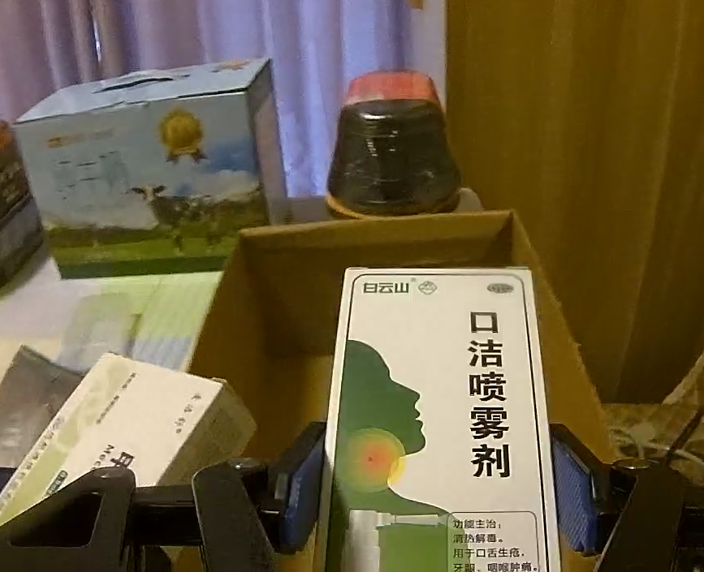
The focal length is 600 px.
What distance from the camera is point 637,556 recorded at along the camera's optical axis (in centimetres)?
6.4

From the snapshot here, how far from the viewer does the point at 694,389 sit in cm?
82.4

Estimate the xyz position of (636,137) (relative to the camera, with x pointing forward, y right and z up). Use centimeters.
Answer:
(71.6, 36.5, 19.7)

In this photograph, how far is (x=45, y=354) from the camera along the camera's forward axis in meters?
0.560

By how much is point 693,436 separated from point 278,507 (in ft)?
2.784

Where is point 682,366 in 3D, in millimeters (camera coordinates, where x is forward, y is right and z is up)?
(940, 569, -141)

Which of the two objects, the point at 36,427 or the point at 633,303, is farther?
the point at 633,303

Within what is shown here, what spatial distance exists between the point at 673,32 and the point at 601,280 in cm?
37.7

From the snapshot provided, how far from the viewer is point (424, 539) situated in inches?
4.44

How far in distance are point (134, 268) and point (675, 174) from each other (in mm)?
704

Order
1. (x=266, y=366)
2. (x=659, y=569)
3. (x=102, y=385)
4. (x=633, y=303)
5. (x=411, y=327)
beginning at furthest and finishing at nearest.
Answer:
1. (x=633, y=303)
2. (x=266, y=366)
3. (x=102, y=385)
4. (x=411, y=327)
5. (x=659, y=569)

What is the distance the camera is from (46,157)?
585 mm

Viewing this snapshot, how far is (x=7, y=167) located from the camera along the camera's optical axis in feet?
2.165

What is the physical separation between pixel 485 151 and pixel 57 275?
1.811 ft

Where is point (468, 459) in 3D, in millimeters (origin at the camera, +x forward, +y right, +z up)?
(123, 24, -37)

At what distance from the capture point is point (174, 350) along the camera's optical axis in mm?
553

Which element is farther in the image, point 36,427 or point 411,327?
point 36,427

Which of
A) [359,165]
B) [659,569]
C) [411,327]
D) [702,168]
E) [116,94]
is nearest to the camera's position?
[659,569]

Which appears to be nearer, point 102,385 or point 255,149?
point 102,385

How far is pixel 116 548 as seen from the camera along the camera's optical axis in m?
0.070

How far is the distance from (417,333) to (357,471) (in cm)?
3.8

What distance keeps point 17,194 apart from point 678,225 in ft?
2.946

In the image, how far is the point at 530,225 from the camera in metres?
0.793
